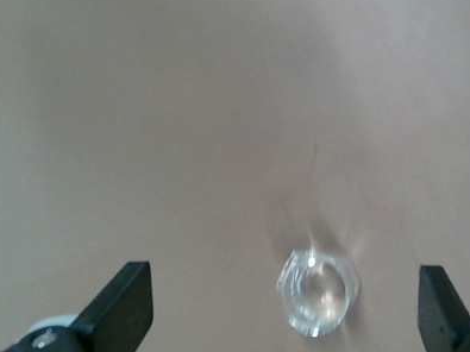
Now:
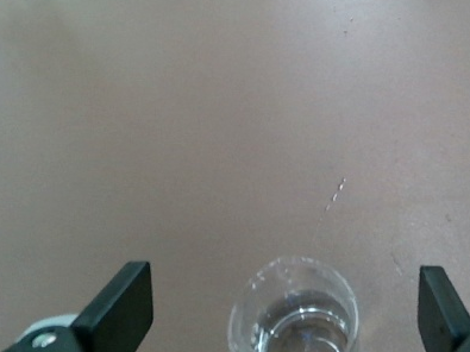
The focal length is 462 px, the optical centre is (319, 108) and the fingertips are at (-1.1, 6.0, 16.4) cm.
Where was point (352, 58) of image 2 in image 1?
[294, 11]
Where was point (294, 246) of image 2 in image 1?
[288, 220]
